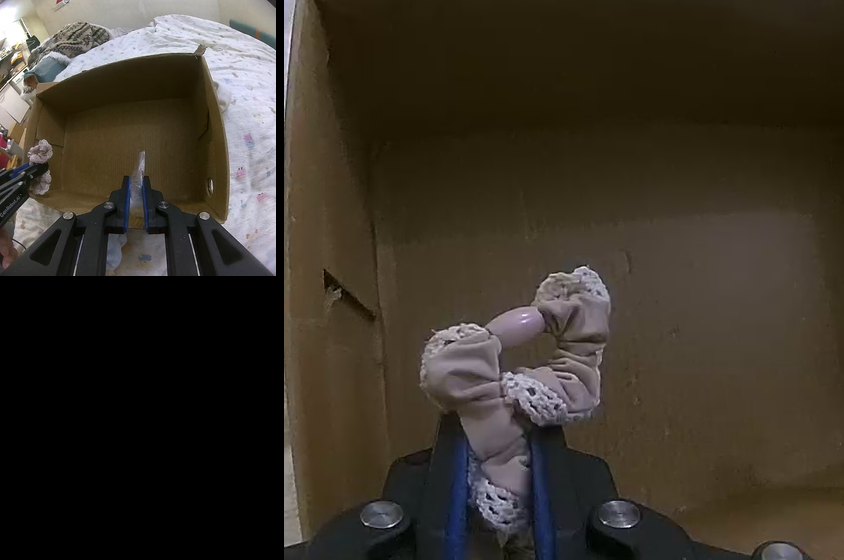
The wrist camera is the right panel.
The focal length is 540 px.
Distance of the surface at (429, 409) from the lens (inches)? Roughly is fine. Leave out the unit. 8
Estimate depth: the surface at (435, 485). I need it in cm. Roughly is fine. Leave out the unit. 9
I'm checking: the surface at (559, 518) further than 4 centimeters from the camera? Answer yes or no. Yes
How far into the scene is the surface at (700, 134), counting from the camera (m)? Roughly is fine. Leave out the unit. 0.24
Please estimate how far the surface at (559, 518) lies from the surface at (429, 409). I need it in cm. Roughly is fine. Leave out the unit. 13
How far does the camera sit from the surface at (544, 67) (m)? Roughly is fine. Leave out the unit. 0.18
